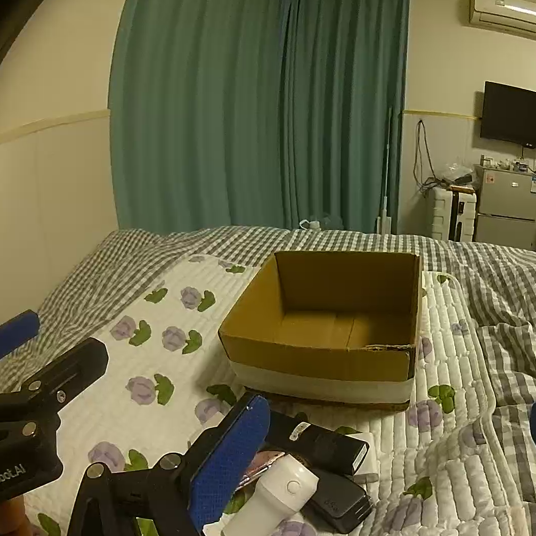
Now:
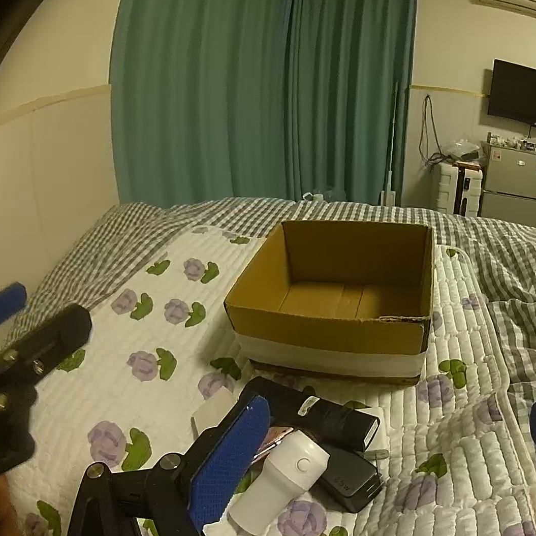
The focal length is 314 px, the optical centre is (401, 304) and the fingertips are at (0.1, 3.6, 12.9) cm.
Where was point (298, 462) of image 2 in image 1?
[288, 485]
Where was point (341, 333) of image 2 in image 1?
[331, 361]
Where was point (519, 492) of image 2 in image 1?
[501, 513]
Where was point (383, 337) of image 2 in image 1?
[371, 365]
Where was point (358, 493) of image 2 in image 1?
[348, 514]
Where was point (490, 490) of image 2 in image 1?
[473, 511]
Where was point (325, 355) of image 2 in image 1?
[316, 382]
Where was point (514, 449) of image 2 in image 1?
[497, 472]
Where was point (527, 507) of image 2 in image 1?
[508, 527]
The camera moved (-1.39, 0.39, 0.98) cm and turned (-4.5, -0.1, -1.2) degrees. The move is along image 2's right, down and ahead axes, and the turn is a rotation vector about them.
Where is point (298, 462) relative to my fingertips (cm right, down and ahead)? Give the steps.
Same point in image 1: (288, 485)
Lens distortion: too large to triangulate
Estimated depth ≈ 21.1 cm
Right of the camera ≈ -8.0 cm
Down from the camera ≈ 12.2 cm
From the fingertips = (right, down, depth) - fingertips = (-8.0, 12.2, 21.1) - (0.1, 3.6, 12.9) = (-8.1, 8.6, 8.2) cm
Would closing now pinch that exact spot? no
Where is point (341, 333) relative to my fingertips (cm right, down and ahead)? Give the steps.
Same point in image 1: (331, 361)
Lens distortion: too large to triangulate
Estimated depth ≈ 29.9 cm
Right of the camera = (x - centre x) · depth / focal length = (341 - 401) · 29.9 / 314 = -5.7 cm
Down from the camera = (y - centre y) · depth / focal length = (333 - 304) · 29.9 / 314 = 2.8 cm
From the fingertips = (right, down, depth) - fingertips = (-5.7, 2.8, 29.9) - (0.1, 3.6, 12.9) = (-5.8, -0.8, 17.0) cm
Would closing now pinch that exact spot? no
